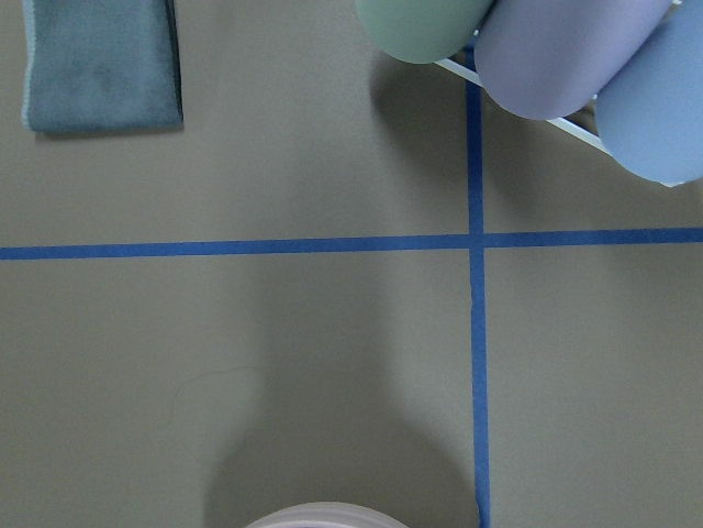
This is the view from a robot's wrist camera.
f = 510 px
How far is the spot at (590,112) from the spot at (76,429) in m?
Best guess: 0.442 meters.
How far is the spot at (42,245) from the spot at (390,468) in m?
Best guess: 0.318 meters.
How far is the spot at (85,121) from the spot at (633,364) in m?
Best guess: 0.434 meters.
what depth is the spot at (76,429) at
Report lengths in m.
Looks like 0.395 meters.
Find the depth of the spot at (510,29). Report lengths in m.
0.252 meters.
